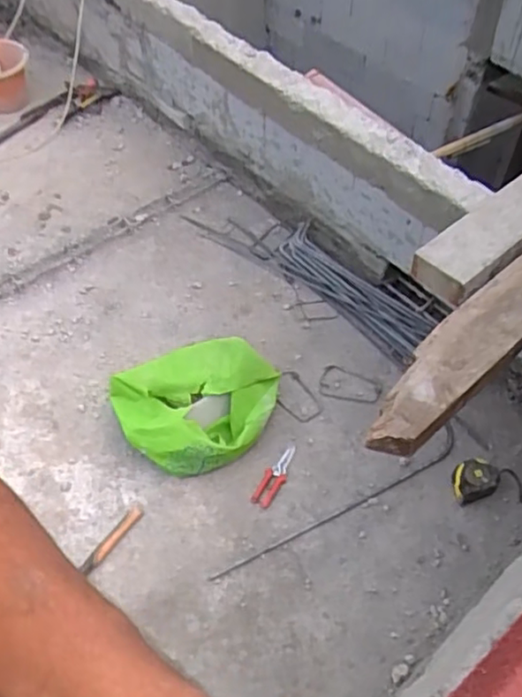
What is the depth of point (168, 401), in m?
1.454
